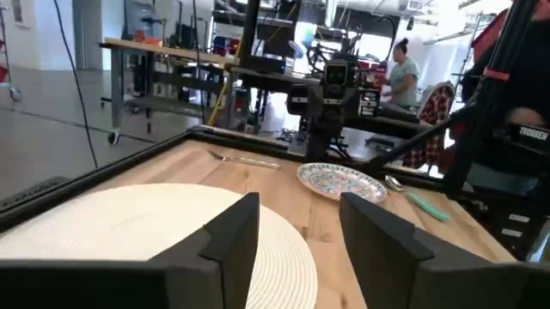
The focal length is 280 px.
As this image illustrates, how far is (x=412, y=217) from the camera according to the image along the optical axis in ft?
1.809

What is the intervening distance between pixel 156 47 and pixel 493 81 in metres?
2.571

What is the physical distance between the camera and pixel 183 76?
3.172m

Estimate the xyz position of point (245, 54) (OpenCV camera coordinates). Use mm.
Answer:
(-122, -398, 1069)

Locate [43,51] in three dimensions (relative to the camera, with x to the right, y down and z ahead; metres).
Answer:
(-3.833, -1.753, 4.520)

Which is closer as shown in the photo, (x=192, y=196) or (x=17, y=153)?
(x=192, y=196)

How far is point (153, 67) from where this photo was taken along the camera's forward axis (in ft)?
10.625

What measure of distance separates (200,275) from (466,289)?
4.5 cm

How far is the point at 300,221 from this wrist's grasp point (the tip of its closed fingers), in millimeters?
365

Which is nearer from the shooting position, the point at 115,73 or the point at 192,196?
the point at 192,196

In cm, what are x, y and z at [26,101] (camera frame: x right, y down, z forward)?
(-327.5, -73.3, 359.7)

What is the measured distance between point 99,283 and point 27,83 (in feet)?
20.140

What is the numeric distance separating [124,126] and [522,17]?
367.4cm

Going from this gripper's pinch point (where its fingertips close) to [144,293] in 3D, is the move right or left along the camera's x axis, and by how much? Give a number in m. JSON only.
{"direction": "left", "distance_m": 0.027}

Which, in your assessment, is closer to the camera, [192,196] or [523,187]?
[192,196]

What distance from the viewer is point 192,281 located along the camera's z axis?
1.58 inches

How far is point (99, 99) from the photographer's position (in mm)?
4259

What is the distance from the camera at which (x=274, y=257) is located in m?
0.359

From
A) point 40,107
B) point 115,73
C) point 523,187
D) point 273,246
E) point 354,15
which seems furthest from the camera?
point 354,15

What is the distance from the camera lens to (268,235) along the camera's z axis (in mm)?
396

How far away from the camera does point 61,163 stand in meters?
2.290

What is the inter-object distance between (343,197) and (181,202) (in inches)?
15.86

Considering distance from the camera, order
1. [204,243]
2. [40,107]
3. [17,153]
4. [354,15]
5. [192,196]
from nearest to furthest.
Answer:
[204,243] < [192,196] < [17,153] < [40,107] < [354,15]

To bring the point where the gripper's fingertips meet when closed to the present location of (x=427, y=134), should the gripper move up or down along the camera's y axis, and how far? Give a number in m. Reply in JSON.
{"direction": "up", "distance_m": 0.080}

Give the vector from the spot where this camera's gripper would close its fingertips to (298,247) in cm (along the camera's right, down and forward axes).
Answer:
(2.0, 10.5, 27.5)

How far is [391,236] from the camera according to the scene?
0.228 feet

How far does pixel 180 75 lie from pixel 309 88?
3.014m
